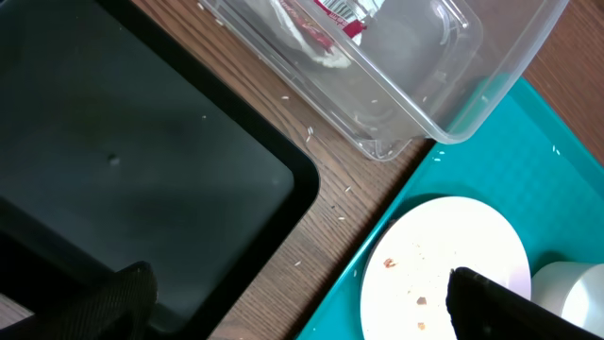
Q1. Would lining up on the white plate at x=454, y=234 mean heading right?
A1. Yes.

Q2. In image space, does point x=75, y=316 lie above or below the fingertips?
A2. Below.

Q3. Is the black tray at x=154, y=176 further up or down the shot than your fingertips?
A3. Up.

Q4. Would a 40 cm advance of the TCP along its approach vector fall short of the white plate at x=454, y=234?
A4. No.

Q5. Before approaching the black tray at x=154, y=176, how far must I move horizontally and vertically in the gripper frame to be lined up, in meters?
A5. left 0.116 and down 0.037

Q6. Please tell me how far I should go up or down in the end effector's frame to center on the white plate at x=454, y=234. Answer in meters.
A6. down 0.116

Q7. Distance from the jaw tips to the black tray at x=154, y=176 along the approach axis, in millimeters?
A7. 142

